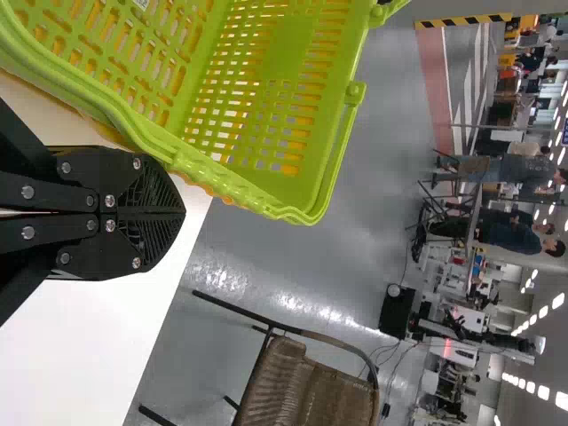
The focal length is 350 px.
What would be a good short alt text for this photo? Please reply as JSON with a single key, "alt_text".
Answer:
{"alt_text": "Sideways view of a black gripper beside a plastic basket on a white surface, with people and equipment in a large workshop behind."}
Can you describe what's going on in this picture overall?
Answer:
The view is turned on its side and looks across a large indoor workspace with a shiny grey floor. Close to the camera, black gripper jaws sit by a white surface with a plastic basket, and a brown chair stands nearby. Farther off, several people are around tables and equipment under rows of bright ceiling lights.
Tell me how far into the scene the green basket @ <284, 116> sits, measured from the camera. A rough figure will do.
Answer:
approximately 1 foot
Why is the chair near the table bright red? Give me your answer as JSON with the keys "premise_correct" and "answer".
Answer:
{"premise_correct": false, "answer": "The chair isn't bright red; it has a brown, woven-looking seat and a dark frame."}
